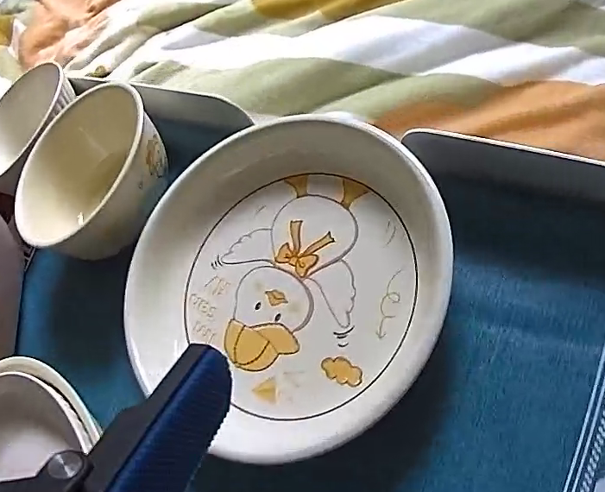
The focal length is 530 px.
Where along the depth axis is the spot at pixel (195, 55), counting from the camera?
A: 52.7 in B: 203.4 in C: 26.8 in D: 103.5 in
C: 26.8 in

Which is closer to where the photo was taken from, the spot at pixel (204, 126) or the spot at pixel (518, 343)?
A: the spot at pixel (204, 126) B: the spot at pixel (518, 343)
B: the spot at pixel (518, 343)

Please tell me the depth of the spot at pixel (571, 444) as seen from the camera.
A: 15.9 in B: 7.4 in
B: 7.4 in

Estimate how far the spot at pixel (315, 425) lies from the spot at pixel (425, 80) in the physical scene.
A: 15.1 in B: 7.4 in C: 1.8 in D: 3.6 in
A: 15.1 in

how far away is the spot at pixel (425, 80) from the camera in this shot
A: 10.6 in B: 19.6 in
B: 19.6 in

